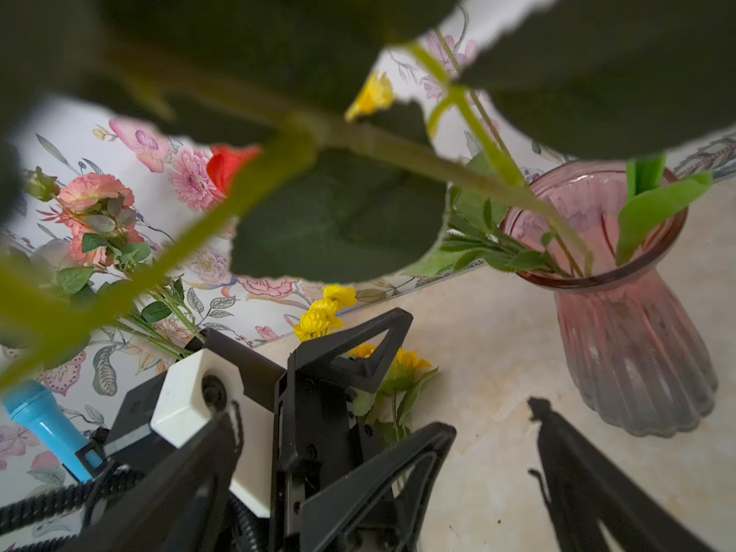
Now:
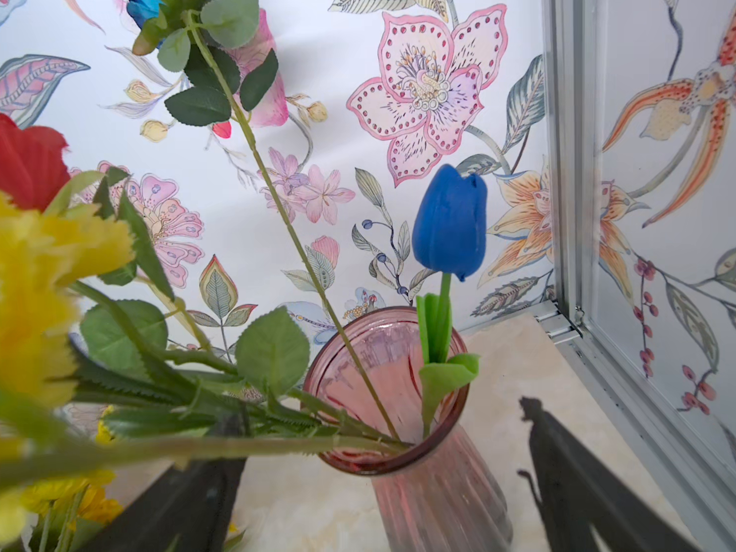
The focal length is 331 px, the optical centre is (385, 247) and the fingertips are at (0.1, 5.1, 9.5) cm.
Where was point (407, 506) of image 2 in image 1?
[598, 330]
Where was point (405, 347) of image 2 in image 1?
[597, 201]
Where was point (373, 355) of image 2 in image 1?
[562, 209]
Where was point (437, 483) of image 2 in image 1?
[633, 316]
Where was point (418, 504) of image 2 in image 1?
[609, 332]
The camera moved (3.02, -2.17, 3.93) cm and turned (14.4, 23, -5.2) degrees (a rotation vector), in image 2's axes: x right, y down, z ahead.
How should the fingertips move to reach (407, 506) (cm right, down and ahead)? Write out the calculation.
In image 1: (598, 330)
Lens distortion: small, but non-square pixels can throw off triangulation
Depth ≈ 21.2 cm
Right of the camera ≈ 1.4 cm
Down from the camera ≈ 15.5 cm
Offset = (right, down, depth) - fingertips = (1.4, 15.5, 21.2) - (0.1, 5.1, 9.5) = (1.3, 10.4, 11.7) cm
If I closed now, would that point be between the fingertips? no
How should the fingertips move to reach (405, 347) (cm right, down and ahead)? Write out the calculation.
In image 1: (597, 201)
Lens distortion: small, but non-square pixels can throw off triangulation
Depth ≈ 22.3 cm
Right of the camera ≈ 1.4 cm
Down from the camera ≈ 6.3 cm
Offset = (right, down, depth) - fingertips = (1.4, 6.3, 22.3) - (0.1, 5.1, 9.5) = (1.3, 1.2, 12.8) cm
If I closed now, would that point be between the fingertips? no
